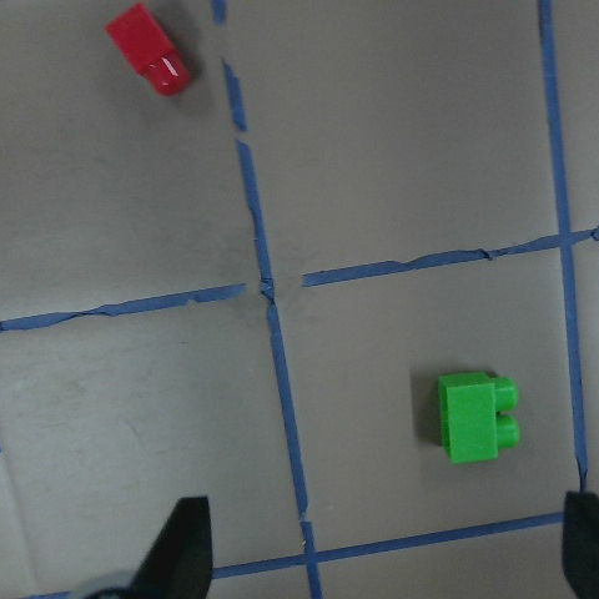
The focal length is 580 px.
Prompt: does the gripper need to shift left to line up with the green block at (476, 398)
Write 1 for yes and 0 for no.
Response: 0

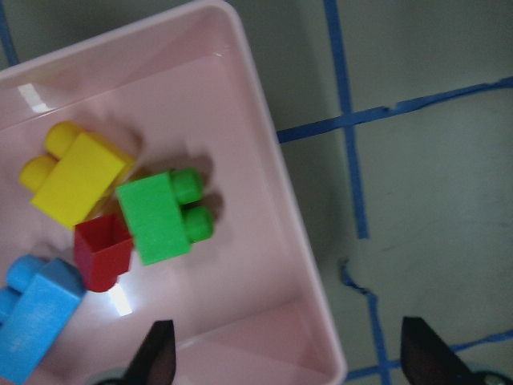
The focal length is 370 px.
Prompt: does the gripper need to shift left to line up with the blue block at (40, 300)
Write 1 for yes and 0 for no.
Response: 1

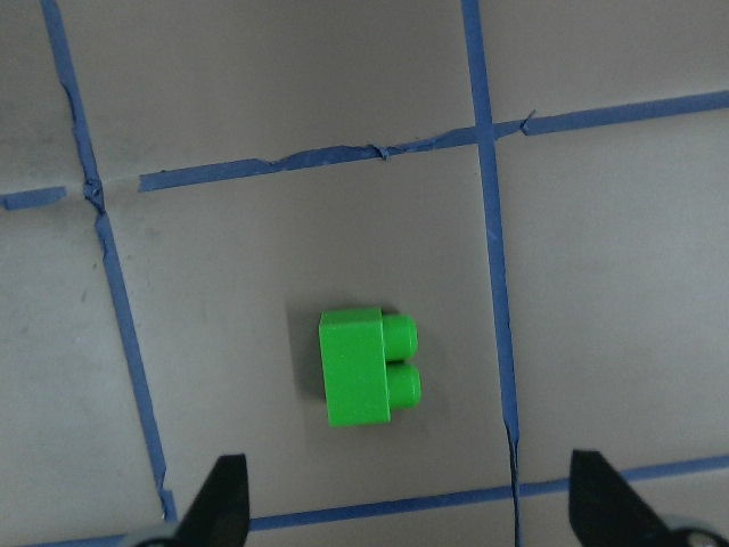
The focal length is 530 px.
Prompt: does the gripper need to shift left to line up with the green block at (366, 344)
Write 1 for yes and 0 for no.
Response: 1

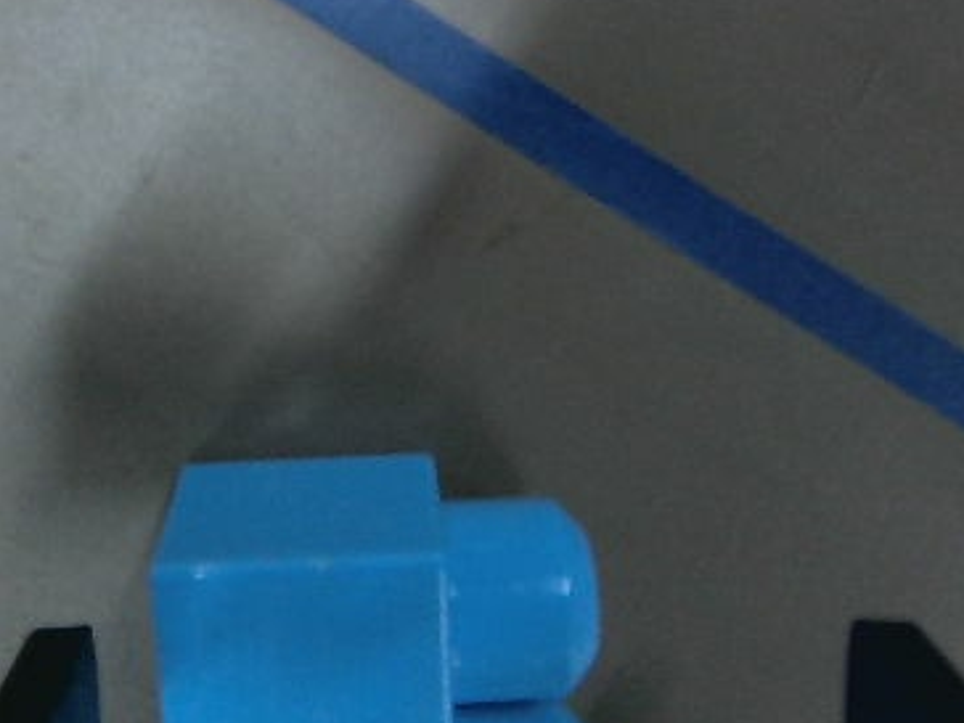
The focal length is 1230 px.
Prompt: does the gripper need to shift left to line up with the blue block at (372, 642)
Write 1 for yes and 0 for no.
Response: 1

